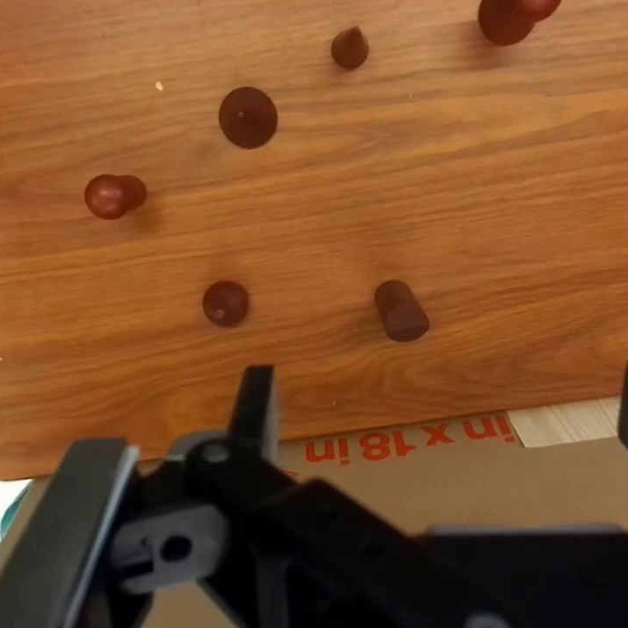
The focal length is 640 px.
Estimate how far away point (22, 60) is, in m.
0.42
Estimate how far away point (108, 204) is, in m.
0.40
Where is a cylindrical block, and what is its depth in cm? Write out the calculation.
Location: (401, 311)
Edge pixels: (381, 320), (418, 301)
Span in the image = sqrt((418 - 381)^2 + (320 - 301)^2) = 42 px
Actual span ≈ 2.7 cm
Depth = focal length * actual span / span in the image = 640 * 2.7 / 42 = 41.1 cm
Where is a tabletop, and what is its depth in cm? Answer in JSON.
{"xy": [571, 217], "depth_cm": 45.9}
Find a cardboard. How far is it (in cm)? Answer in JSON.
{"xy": [526, 485], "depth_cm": 43.6}
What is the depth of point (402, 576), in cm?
7.7
